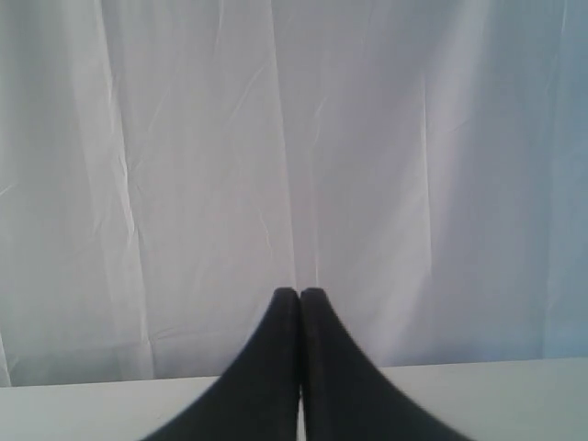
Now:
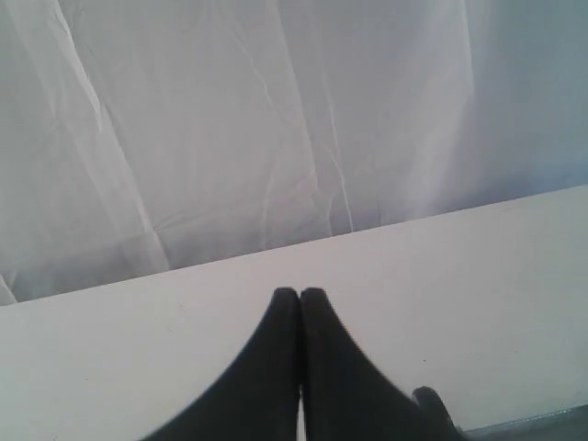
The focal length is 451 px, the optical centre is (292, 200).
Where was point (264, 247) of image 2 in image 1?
hidden
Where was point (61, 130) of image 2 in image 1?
[96, 245]
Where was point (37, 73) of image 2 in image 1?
[92, 199]
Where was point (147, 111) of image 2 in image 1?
[170, 241]
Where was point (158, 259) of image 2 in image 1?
[145, 367]
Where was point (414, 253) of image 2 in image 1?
hidden
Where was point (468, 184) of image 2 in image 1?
[422, 343]
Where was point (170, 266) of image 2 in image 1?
[154, 376]
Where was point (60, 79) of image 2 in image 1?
[108, 207]
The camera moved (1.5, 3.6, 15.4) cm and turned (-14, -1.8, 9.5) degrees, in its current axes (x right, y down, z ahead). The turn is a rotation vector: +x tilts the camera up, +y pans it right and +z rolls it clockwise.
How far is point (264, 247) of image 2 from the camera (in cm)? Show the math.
Same point in image 1: hidden, so can't triangulate
Depth by eye ≈ 75.1 cm
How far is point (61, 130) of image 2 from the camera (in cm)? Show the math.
Same point in image 1: (96, 245)
Lens distortion: small
Corrected for the turn = (96, 245) rotated by (14, 1.8, -9.5) degrees = (114, 165)
Disparity in x = 114 − 61 = 53 px
Pixels from centre = 114 − 292 = -178 px
Depth = (focal length × move right − pixels from centre × move ahead) ÷ disparity = (451 × 1.5 − (-178) × 15.4) ÷ 53 = (676.5 − (-2741.2)) ÷ 53 = 3417.7 ÷ 53 = 64.5 cm
